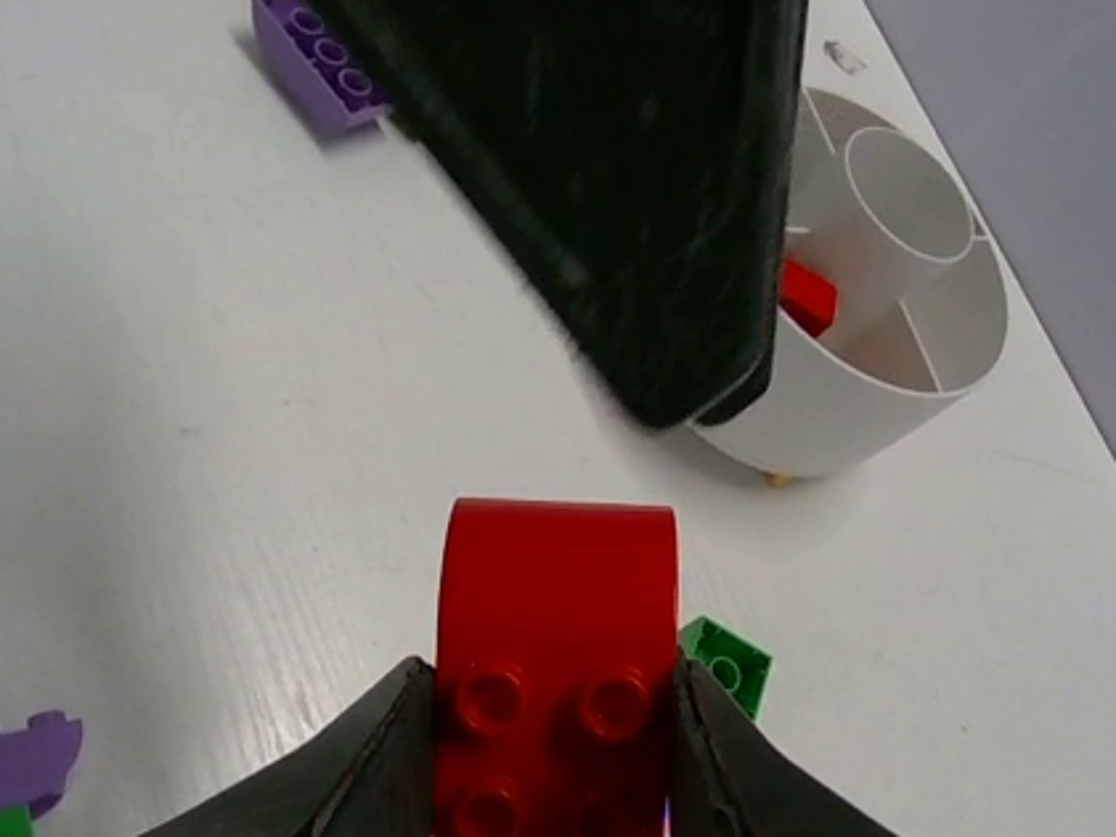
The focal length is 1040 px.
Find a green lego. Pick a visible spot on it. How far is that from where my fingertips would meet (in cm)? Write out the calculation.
Where the fingertips would meet: pixel (553, 684), depth ~ 14.9 cm
Green lego: pixel (740, 666), depth ~ 37.5 cm
Forward = object depth - fingertip depth = 37.5 - 14.9 = 22.6 cm
Right of the fingertips ~ 5.8 cm
Down from the fingertips ~ 1.8 cm
Straight-line distance = sqrt(forward**2 + right**2 + down**2) = sqrt(22.6**2 + 5.8**2 + 1.8**2) = 23.4 cm
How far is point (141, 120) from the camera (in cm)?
38.9
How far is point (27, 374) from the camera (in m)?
0.335
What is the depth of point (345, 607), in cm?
35.4
